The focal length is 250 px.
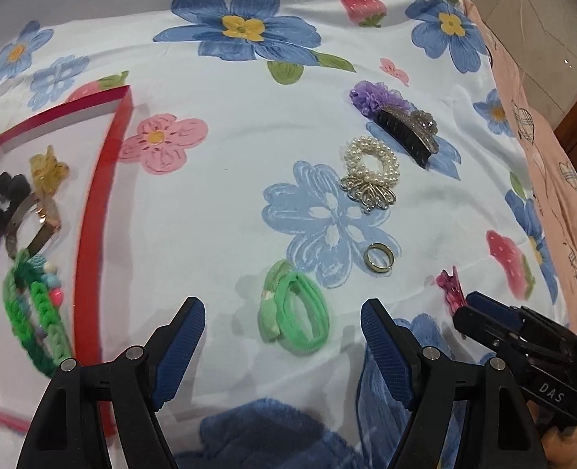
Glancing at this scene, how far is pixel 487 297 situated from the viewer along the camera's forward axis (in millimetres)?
156

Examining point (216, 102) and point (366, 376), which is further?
point (216, 102)

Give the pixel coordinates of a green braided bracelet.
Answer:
(35, 318)

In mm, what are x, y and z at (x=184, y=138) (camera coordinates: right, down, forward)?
(-88, -82, 192)

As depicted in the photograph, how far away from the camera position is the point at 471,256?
0.676 feet

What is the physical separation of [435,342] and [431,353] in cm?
9.7

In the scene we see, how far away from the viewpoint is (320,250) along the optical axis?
0.17 m

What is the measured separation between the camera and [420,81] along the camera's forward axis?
1.436ft

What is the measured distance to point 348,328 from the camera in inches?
5.61

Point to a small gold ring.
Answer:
[379, 258]

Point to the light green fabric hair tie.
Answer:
[294,313]

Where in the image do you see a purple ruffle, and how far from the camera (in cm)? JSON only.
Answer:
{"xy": [376, 97], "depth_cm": 28.0}

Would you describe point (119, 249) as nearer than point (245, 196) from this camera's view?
Yes

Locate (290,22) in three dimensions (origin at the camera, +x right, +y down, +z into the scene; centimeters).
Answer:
(0.7, -39.7, 35.3)

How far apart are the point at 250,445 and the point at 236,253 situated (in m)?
0.11

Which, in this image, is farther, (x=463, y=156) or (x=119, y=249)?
(x=463, y=156)

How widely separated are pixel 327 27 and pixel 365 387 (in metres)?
0.57

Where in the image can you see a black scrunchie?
(0, 197)

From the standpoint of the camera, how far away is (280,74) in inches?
10.76

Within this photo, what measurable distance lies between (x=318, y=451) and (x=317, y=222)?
14.6cm

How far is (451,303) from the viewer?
6.49 inches

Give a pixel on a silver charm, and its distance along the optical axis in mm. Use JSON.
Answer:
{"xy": [371, 172], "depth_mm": 217}

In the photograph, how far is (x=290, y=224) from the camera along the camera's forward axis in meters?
0.18
